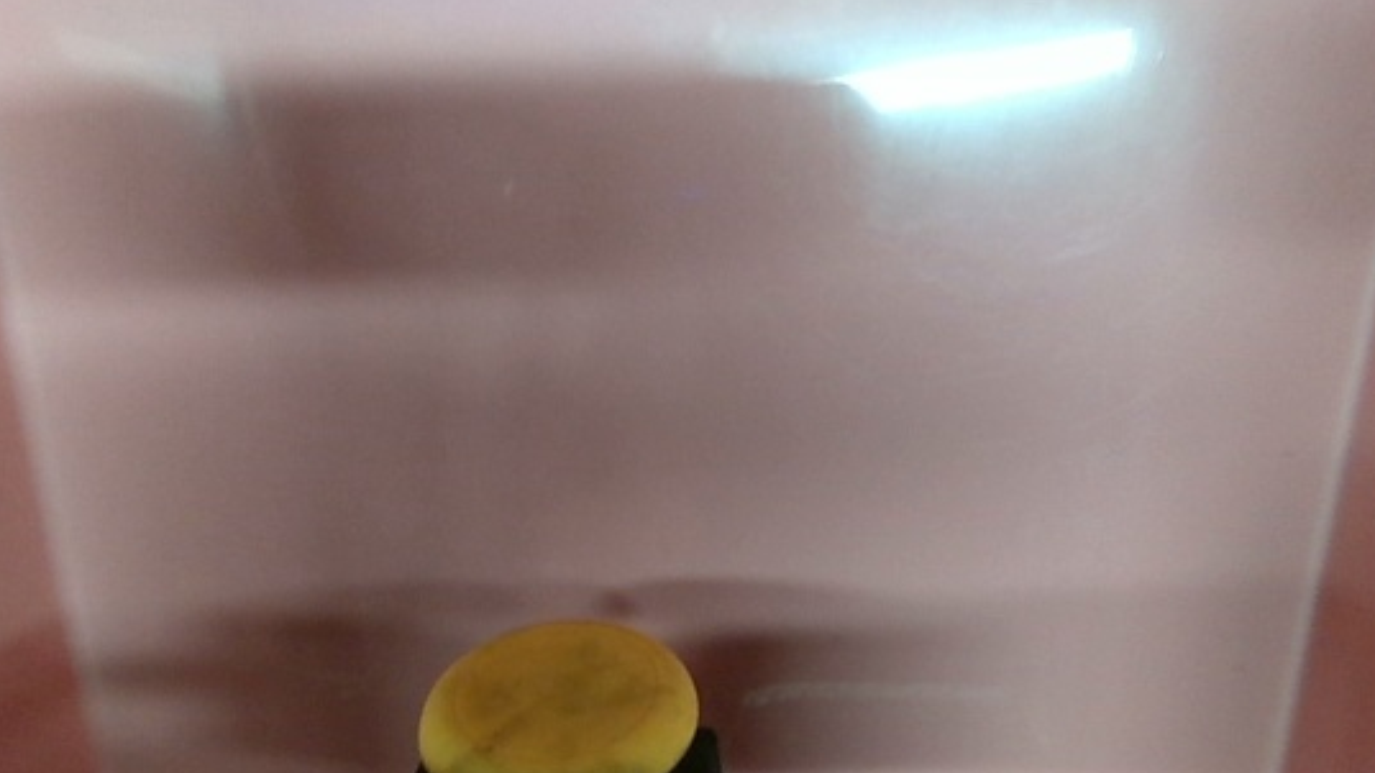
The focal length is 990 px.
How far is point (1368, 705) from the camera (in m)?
0.14
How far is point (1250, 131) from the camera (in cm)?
14.0
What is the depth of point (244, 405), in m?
0.17
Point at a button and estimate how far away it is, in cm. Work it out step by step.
Location: (559, 725)
Edges: (418, 746), (697, 706)
Apparent size = sqrt((697 - 418)^2 + (746 - 706)^2) = 282 px
True size: about 3.8 cm
Depth = focal length * true size / apparent size = 990 * 3.8 / 282 = 13.3 cm
